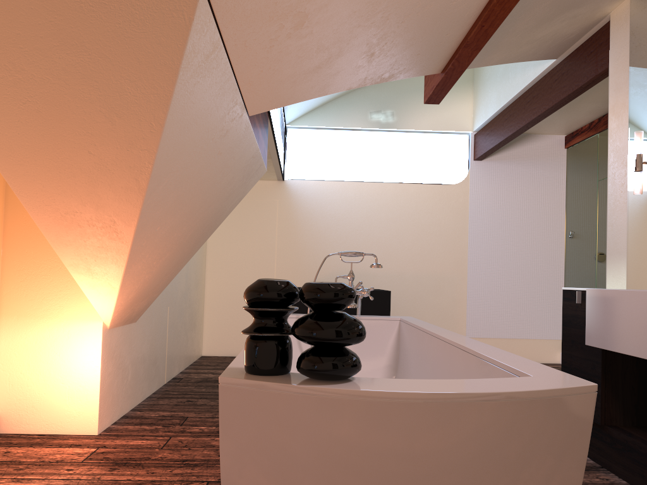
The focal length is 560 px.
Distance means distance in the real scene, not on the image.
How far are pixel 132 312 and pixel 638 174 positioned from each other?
2.86 metres

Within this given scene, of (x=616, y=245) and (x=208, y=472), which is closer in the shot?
(x=208, y=472)

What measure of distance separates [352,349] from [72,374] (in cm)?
150

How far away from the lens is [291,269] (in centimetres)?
602

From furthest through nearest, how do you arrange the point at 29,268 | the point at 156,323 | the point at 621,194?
1. the point at 156,323
2. the point at 621,194
3. the point at 29,268

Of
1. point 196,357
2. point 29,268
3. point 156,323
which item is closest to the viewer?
point 29,268

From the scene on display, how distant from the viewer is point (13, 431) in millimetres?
2960

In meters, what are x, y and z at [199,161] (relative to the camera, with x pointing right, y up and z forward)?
(-0.51, 0.42, 2.28)

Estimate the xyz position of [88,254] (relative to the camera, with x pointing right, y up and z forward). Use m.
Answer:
(-1.00, 0.05, 2.38)

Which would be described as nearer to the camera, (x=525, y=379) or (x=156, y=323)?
(x=525, y=379)

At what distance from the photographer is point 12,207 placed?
2977 millimetres

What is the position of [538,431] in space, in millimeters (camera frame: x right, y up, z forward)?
(433, -336, 1130)

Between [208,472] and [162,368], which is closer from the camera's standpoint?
[208,472]

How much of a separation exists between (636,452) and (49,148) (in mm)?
2602

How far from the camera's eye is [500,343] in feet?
20.0

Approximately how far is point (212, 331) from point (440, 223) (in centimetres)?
272

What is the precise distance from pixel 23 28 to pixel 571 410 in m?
1.61

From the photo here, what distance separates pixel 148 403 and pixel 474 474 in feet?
9.96

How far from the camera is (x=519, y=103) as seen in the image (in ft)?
16.0

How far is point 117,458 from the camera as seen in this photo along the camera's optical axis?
2.62 m

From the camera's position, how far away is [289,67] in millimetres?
2136

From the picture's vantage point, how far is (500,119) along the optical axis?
5.33 m

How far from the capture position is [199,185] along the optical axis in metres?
2.55
